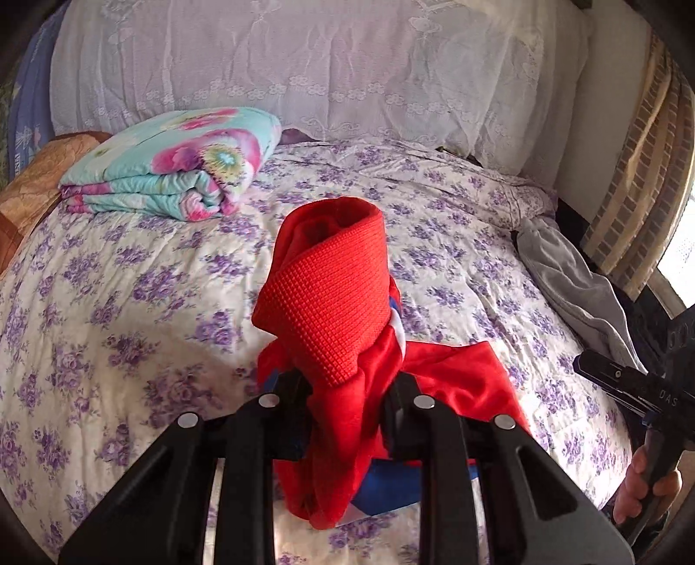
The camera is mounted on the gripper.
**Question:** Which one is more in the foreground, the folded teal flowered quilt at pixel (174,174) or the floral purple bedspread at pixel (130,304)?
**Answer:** floral purple bedspread

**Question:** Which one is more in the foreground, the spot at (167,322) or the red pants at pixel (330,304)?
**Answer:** red pants at pixel (330,304)

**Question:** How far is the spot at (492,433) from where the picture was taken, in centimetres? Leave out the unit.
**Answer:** 6.2

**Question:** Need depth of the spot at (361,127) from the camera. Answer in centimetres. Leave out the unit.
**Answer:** 67.0

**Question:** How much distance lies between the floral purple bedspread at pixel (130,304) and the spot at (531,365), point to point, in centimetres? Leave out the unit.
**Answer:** 55.0

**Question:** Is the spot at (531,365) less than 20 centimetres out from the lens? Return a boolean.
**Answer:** false

